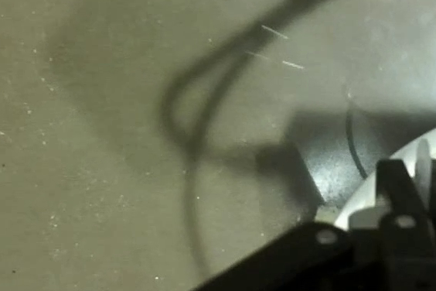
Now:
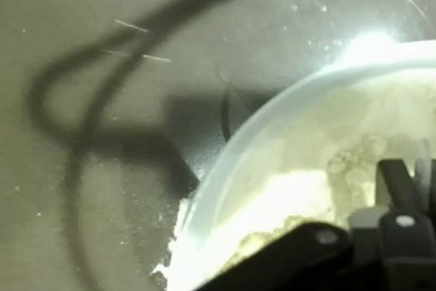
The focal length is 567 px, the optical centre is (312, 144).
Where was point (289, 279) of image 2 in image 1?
on the gripper
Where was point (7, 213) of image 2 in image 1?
[172, 191]
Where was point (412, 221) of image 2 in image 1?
on the gripper
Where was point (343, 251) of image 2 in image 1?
on the gripper
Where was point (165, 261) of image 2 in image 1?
hidden
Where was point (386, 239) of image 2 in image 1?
on the gripper
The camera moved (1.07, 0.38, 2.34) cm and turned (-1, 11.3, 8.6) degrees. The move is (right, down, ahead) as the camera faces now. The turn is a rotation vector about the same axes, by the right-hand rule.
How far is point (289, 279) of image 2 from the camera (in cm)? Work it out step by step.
In image 1: it moves with the camera, so can't triangulate
Depth ≈ 10.6 cm
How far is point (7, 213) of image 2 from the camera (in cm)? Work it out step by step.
In image 1: (172, 191)
Lens distortion: small
Corrected for the turn = (172, 191) rotated by (1, -11.3, -8.6) degrees = (55, 215)
Parallax in x = 55 - 7 = 48 px
Pixels from centre = 55 - 312 = -257 px
Depth = (focal length · move right - pixels from centre · move ahead) / parallax = (567 · 1.07 - (-257) · 2.34) / 48 = (606.69 - (-601.38)) / 48 = 1208.07 / 48 = 25.2 cm
